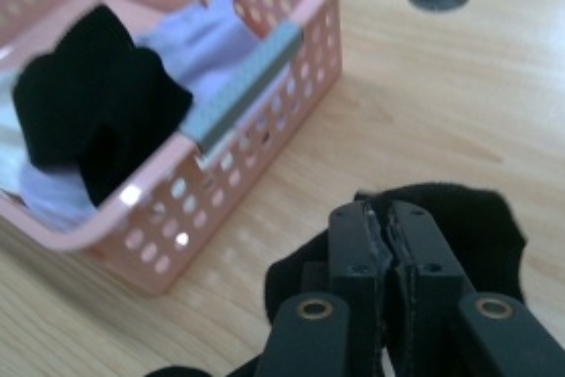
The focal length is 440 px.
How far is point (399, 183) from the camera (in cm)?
25.9
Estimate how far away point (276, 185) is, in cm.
26.8
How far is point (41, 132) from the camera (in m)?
0.259
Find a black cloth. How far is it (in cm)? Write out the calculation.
Position in the image: (100, 104)
Edges: (34, 164), (149, 50)
Size in pixels = √((149 − 34)² + (164 − 50)²) = 162 px
Real size ≈ 9.7 cm
Depth = focal length × real size / size in pixels = 440 × 9.7 / 162 = 26.3 cm
